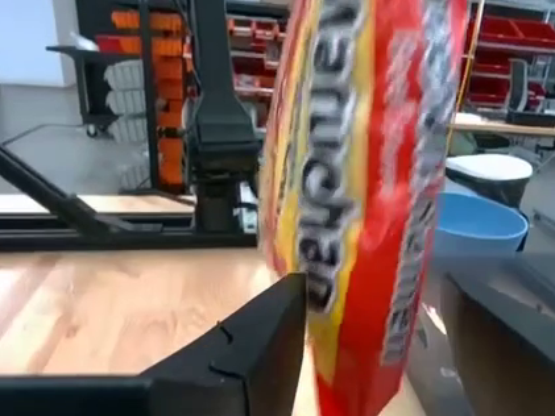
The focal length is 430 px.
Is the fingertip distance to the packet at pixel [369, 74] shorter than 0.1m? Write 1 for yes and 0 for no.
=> 1
